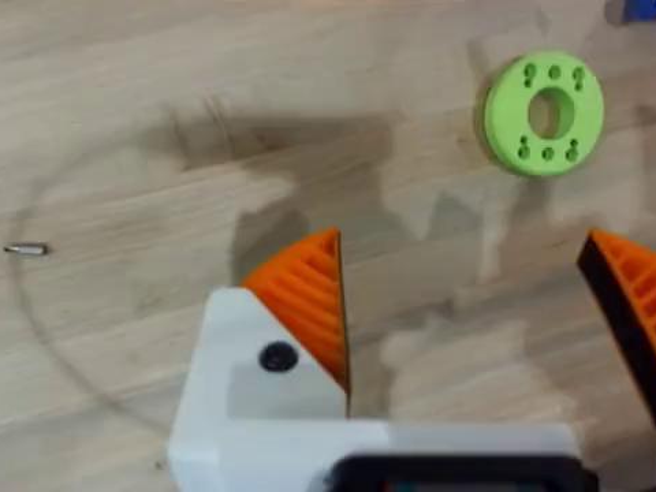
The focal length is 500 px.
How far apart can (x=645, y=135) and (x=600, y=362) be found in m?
0.190

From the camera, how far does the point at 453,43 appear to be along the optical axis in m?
0.367

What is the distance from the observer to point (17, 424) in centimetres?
37.4

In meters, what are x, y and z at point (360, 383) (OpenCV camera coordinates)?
(0.026, 0.111, 0.399)

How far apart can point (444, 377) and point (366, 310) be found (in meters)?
0.088

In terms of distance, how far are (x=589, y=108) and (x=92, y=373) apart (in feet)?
1.372

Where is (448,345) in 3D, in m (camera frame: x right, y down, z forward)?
(0.099, 0.081, 0.402)

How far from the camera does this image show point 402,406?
15.95 inches

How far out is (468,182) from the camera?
0.384m

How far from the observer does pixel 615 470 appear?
43.4 cm

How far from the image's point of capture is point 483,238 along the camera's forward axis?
1.285ft

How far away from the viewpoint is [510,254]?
39.5 centimetres

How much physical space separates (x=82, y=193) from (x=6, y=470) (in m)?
0.218

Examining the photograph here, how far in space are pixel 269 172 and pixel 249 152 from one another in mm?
21

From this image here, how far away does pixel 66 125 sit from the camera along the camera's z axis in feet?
1.149

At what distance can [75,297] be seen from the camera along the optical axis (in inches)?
14.42

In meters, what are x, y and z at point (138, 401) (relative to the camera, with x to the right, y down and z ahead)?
(-0.144, 0.118, 0.381)

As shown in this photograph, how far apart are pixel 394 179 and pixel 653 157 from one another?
0.214 m
